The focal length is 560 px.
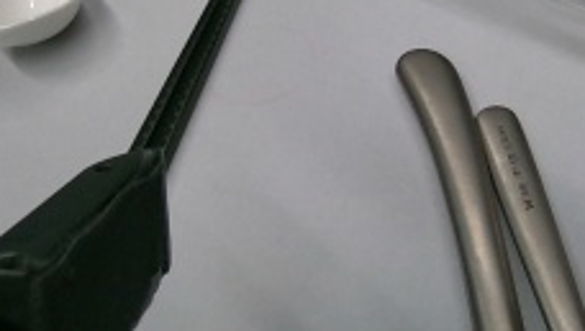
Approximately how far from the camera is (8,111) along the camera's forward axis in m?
0.206

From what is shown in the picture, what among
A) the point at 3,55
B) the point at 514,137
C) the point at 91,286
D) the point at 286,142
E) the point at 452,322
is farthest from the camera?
the point at 3,55

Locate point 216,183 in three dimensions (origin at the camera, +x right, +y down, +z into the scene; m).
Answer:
(-0.022, 0.005, 0.168)

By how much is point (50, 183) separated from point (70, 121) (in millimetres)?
26

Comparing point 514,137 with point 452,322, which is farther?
point 514,137

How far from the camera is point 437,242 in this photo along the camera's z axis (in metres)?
0.142

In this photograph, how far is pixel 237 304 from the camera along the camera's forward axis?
0.471ft

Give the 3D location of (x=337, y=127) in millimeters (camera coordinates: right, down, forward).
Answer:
(14, -12, 171)

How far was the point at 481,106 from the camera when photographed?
165mm

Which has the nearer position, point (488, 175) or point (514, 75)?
point (488, 175)

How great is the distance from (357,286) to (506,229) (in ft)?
0.134

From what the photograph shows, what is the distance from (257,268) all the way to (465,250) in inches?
2.10

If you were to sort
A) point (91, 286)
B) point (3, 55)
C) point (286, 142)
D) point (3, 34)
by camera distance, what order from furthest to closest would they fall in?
point (3, 55)
point (3, 34)
point (286, 142)
point (91, 286)

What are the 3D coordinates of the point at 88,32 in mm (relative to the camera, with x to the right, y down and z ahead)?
(-80, -53, 227)

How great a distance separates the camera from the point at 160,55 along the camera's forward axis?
209mm

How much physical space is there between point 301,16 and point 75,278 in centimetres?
15.9

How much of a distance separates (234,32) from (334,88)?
0.051 meters

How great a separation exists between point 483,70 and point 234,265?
0.321 ft

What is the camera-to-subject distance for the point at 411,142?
162mm

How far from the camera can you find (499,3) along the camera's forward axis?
0.190 metres

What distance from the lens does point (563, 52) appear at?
171 mm

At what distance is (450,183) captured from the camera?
0.148 meters
